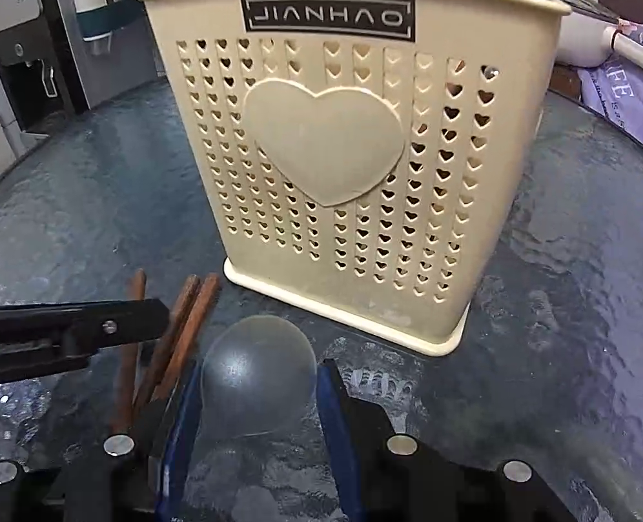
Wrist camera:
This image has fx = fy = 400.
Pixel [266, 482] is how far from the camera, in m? 0.142 m
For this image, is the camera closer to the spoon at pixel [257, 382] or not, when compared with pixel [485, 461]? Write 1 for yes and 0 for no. 1
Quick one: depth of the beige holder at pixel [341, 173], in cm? 13.6 cm
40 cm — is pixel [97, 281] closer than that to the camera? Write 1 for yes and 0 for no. 1
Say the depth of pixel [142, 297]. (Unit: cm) 21.1 cm
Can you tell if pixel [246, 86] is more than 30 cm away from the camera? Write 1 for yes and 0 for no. 0
